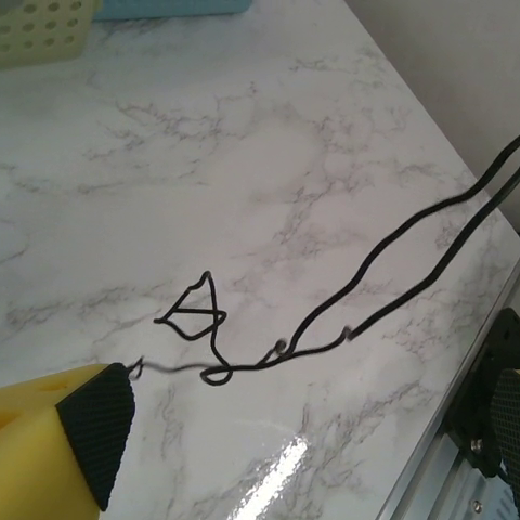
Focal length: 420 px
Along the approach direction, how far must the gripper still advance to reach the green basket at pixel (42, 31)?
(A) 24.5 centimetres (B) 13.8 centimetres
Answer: (A)
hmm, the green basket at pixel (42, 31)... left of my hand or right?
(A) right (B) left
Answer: (B)
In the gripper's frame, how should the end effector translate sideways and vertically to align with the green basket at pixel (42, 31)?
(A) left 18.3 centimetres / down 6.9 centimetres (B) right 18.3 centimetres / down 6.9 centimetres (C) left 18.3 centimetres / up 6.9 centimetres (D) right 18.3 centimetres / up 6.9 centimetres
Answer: (C)
